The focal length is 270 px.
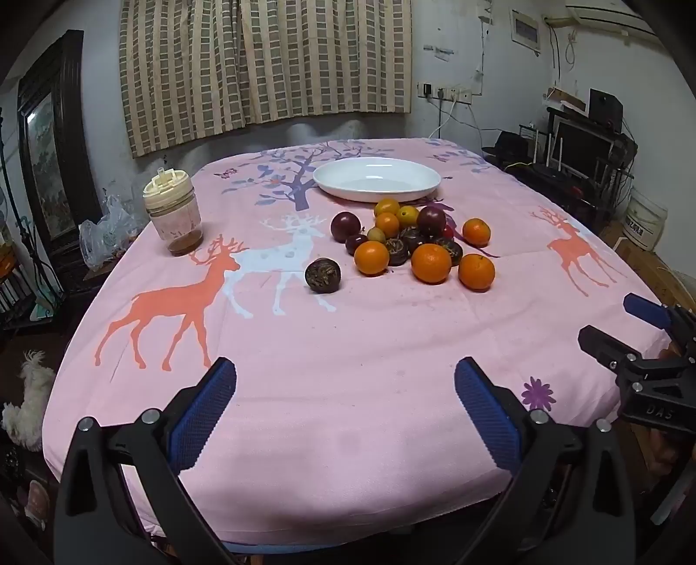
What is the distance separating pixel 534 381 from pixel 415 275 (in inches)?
6.67

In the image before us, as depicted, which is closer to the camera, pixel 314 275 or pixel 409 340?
pixel 409 340

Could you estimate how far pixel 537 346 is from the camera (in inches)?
7.83

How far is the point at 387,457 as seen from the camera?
5.80 inches

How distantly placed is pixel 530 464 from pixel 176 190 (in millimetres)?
430

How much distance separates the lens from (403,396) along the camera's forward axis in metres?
0.18

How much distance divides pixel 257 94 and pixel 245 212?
813mm

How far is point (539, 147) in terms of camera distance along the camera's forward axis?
3.593 ft

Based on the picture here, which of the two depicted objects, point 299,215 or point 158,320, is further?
point 299,215

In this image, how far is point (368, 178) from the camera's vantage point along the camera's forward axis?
0.55 meters

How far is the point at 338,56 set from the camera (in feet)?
2.97

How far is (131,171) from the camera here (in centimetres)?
103.3

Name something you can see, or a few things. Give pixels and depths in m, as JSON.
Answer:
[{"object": "empty plate", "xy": [376, 179], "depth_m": 0.545}]

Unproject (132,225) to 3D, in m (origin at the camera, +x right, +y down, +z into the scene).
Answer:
(-1.039, -0.297, 0.984)

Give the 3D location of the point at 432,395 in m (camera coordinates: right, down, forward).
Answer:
(0.065, 0.082, 0.180)

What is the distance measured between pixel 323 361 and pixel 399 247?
0.554 ft

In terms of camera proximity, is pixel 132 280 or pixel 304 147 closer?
pixel 132 280

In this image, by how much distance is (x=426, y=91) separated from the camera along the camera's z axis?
3.569 ft
